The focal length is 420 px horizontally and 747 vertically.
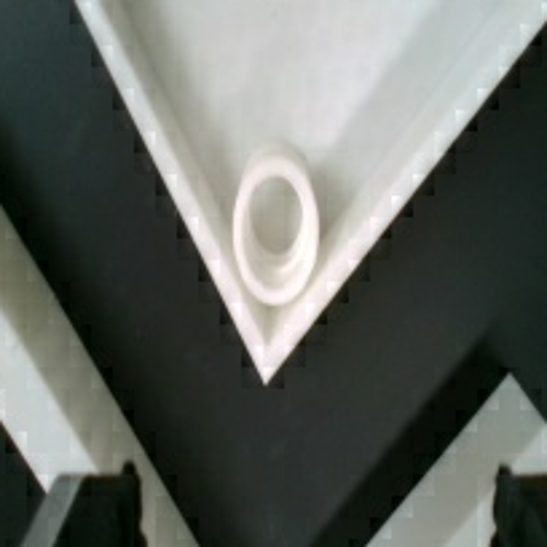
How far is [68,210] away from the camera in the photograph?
0.593 ft

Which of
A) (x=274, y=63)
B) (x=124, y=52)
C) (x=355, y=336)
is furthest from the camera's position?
(x=355, y=336)

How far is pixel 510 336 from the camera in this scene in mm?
191

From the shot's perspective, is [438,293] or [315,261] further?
[438,293]

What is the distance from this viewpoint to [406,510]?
20.1 cm

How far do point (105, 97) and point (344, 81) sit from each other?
0.096 metres

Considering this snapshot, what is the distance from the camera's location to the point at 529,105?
0.176m

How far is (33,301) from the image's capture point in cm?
17.6

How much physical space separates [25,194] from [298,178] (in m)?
0.115

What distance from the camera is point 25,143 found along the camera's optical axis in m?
0.176

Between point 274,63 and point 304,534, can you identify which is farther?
point 304,534

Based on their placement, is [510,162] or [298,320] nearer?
[298,320]

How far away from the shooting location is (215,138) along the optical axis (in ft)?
0.569

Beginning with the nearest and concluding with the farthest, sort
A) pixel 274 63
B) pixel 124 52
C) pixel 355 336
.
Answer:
pixel 124 52 → pixel 274 63 → pixel 355 336

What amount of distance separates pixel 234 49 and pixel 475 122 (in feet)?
0.332

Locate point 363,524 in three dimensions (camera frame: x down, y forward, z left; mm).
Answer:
(69, 206, -44)

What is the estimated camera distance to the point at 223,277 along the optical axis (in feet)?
0.504

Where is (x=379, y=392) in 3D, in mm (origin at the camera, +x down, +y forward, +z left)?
(31, 195, -49)

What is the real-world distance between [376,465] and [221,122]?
0.377 ft

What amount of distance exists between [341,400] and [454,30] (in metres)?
0.101

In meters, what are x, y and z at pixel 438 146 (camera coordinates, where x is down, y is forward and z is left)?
(-0.025, 0.147, -0.058)

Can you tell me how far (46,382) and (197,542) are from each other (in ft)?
0.260

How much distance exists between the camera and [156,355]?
0.630ft
